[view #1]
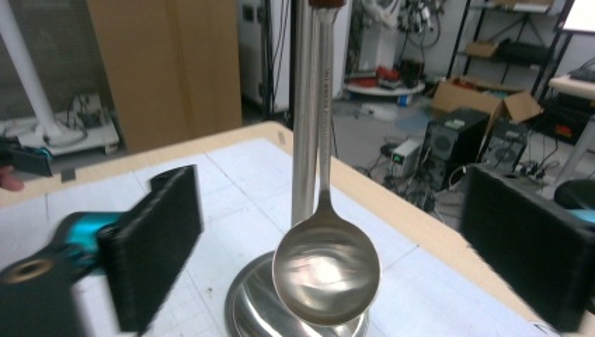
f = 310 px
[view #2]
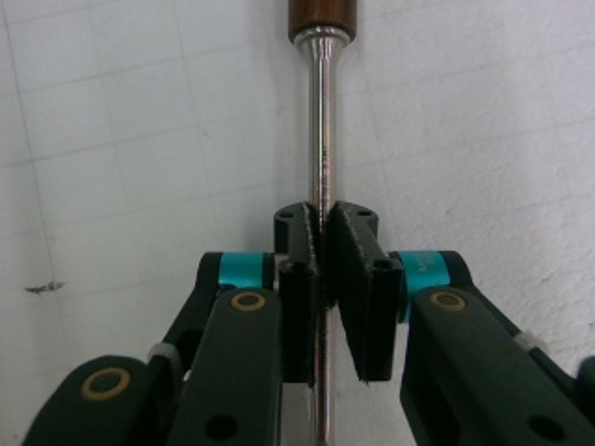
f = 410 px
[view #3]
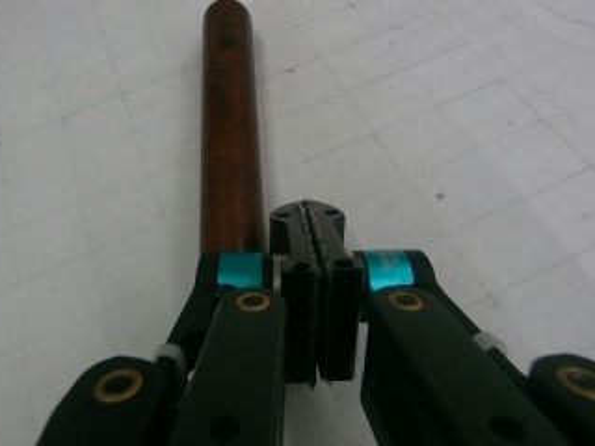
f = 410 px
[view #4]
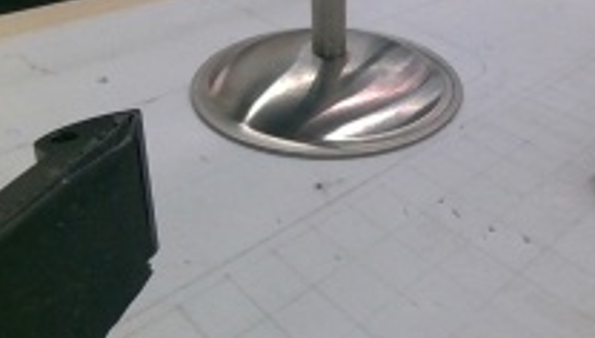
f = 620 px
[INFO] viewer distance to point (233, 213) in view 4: 0.27 metres.
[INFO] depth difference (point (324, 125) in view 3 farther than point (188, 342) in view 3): 0.06 metres.
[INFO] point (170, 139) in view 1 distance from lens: 1.86 metres.
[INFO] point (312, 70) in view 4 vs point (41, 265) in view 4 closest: Point (41, 265) in view 4.
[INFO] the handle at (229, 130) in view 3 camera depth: 0.10 metres.
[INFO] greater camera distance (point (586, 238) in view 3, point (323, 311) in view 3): Point (586, 238) in view 3.
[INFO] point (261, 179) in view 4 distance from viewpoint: 0.29 metres.
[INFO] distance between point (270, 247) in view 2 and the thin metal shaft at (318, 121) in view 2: 0.04 metres.
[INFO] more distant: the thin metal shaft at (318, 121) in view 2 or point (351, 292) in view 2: The thin metal shaft at (318, 121) in view 2.
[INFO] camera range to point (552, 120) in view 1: 2.30 metres.
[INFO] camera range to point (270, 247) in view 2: 0.11 metres.
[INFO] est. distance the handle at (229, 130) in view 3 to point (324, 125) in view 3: 0.04 metres.
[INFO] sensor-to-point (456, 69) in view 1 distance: 3.00 metres.
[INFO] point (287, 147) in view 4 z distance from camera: 0.30 metres.
